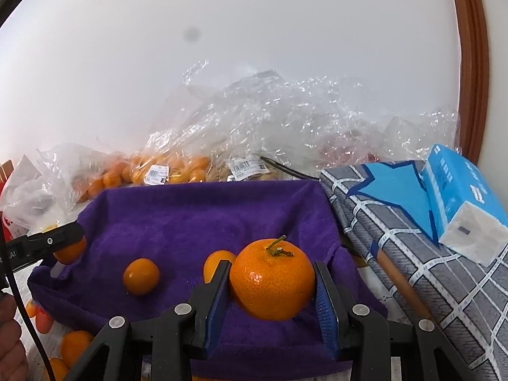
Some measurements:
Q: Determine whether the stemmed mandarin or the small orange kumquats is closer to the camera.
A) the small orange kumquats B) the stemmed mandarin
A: B)
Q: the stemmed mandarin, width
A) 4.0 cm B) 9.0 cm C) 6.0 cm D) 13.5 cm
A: A)
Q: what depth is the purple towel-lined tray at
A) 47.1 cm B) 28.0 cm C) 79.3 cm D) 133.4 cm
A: B)
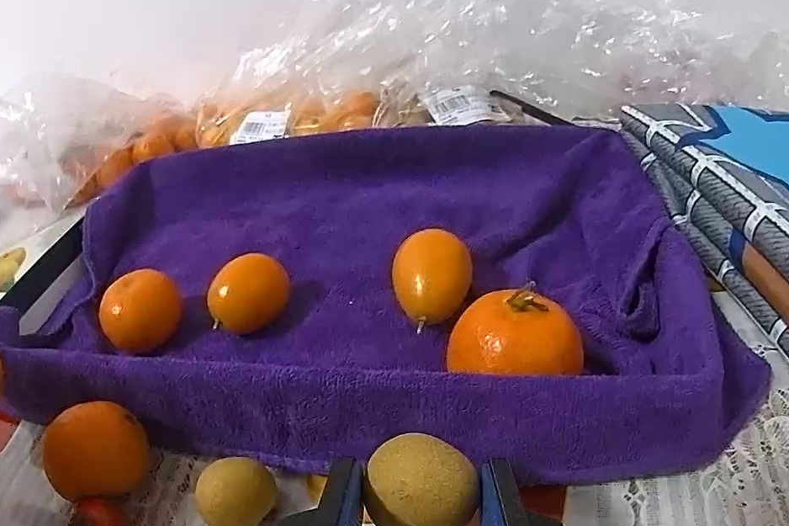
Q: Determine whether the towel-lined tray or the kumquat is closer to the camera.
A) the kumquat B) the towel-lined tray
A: A)
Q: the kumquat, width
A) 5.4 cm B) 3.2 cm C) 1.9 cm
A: B)
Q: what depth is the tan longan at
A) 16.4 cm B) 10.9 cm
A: B)
